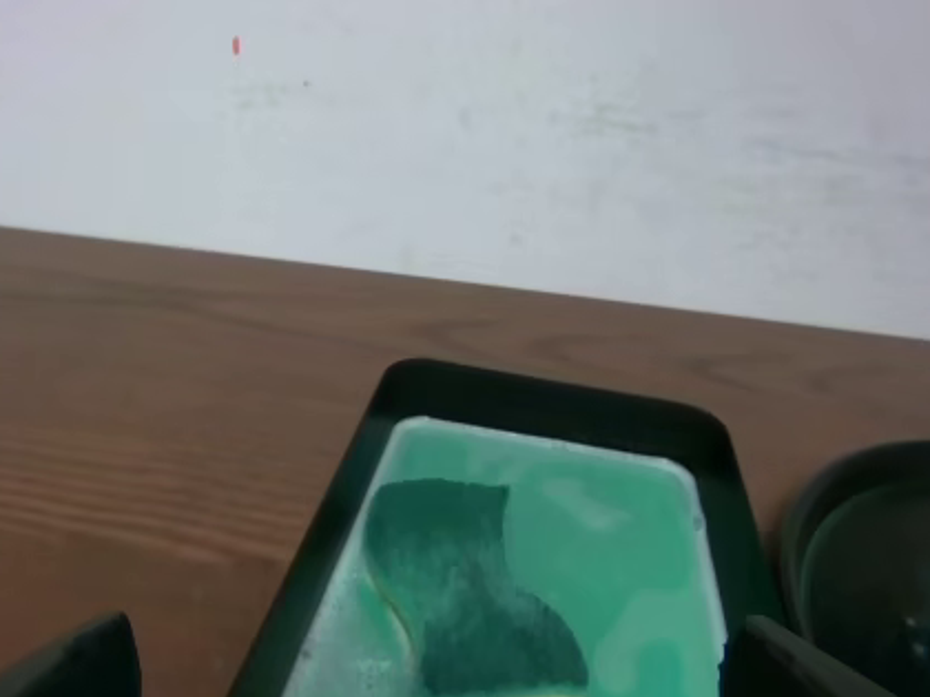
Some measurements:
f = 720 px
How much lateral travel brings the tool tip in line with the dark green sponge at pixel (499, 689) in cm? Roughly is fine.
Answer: right 2
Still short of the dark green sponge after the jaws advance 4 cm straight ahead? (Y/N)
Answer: Y
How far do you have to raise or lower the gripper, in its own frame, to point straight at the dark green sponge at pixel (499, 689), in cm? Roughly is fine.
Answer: down 12
